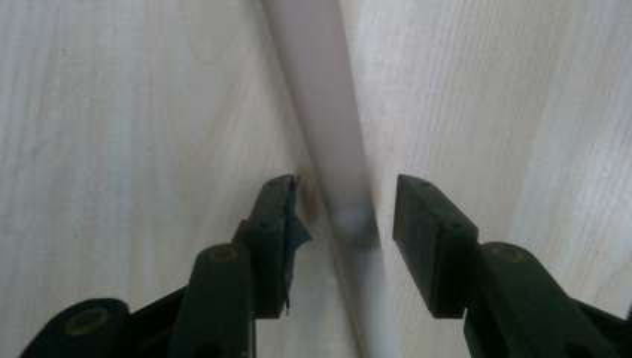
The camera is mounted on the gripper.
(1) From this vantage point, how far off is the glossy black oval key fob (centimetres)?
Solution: Not found
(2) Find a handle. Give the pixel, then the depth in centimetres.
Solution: [328, 149], 9.0 centimeters
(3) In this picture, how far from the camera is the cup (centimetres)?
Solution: No cup visible
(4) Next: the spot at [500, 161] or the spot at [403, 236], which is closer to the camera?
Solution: spot at [403, 236]
